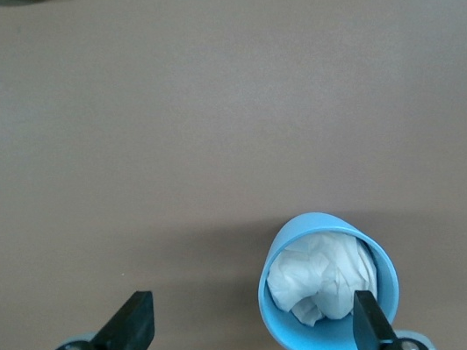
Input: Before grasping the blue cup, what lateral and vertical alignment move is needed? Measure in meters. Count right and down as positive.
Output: (0.041, 0.045)
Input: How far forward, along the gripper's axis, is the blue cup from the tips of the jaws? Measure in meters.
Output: 0.036
